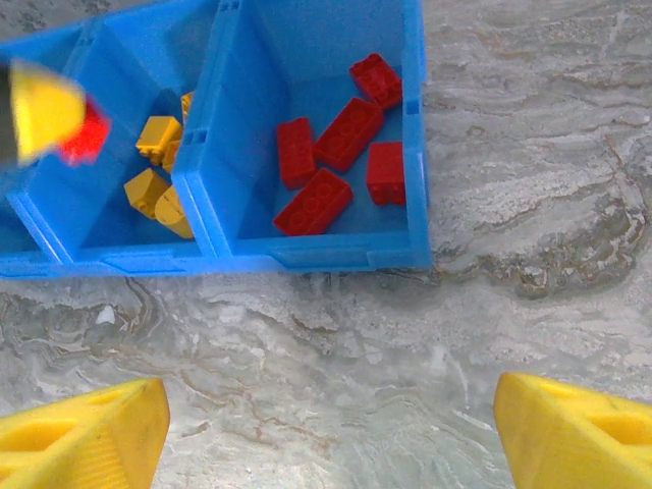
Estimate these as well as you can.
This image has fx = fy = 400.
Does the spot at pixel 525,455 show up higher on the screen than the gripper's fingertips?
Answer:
no
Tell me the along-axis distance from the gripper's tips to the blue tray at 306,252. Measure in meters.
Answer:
around 0.181 m
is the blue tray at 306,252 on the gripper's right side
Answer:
no
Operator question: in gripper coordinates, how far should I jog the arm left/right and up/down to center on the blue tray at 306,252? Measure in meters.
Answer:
left 0.015 m and down 0.052 m
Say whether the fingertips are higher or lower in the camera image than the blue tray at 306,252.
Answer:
lower
